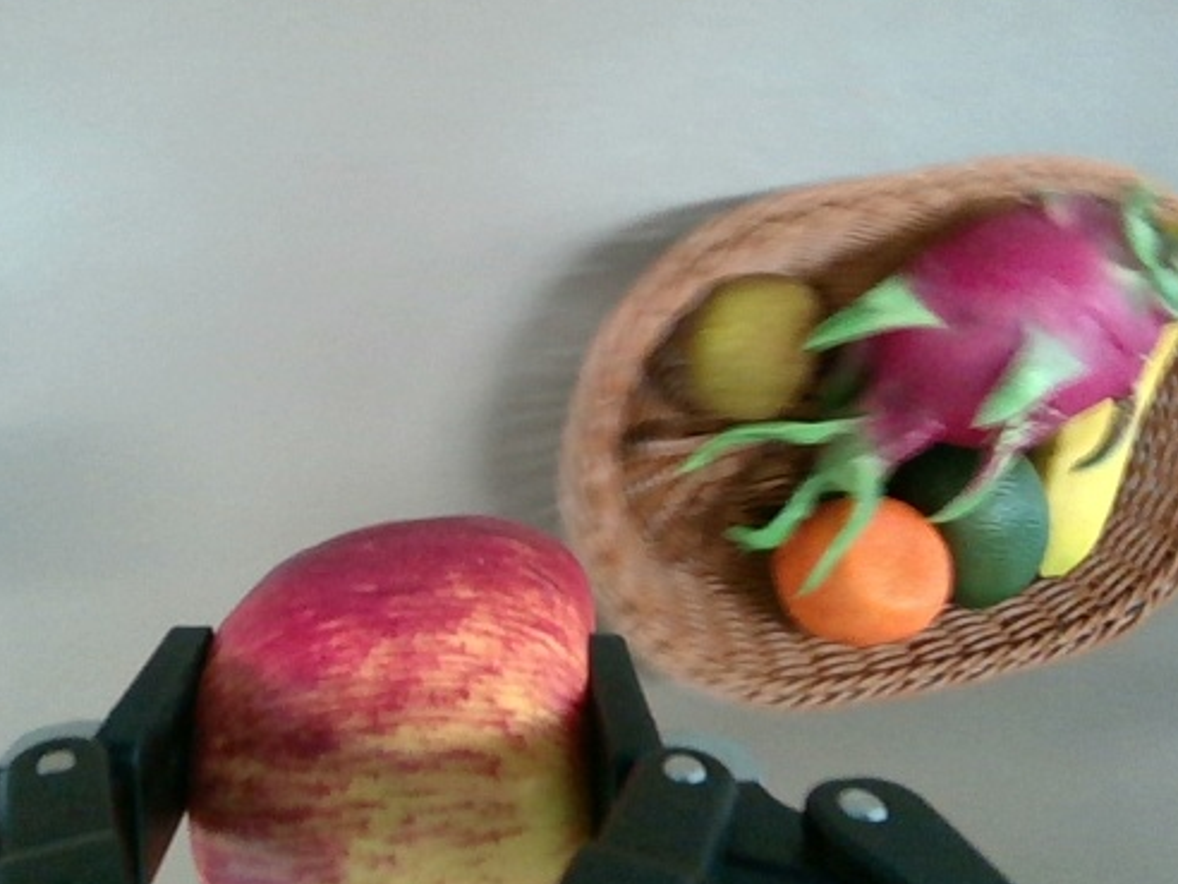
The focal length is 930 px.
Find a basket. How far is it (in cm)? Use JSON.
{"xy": [688, 597], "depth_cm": 43.9}
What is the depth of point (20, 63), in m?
0.413
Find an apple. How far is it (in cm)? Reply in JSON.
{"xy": [389, 707], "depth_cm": 12.6}
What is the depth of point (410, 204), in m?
0.441
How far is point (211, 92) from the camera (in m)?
0.424
